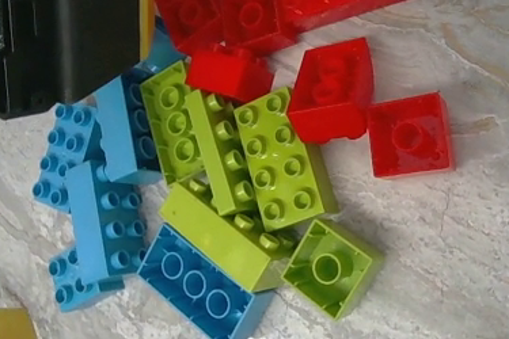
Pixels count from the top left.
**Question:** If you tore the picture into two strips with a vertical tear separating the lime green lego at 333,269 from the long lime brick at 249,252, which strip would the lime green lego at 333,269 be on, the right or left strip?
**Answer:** right

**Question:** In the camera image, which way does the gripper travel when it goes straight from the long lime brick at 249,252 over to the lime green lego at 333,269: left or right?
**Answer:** right

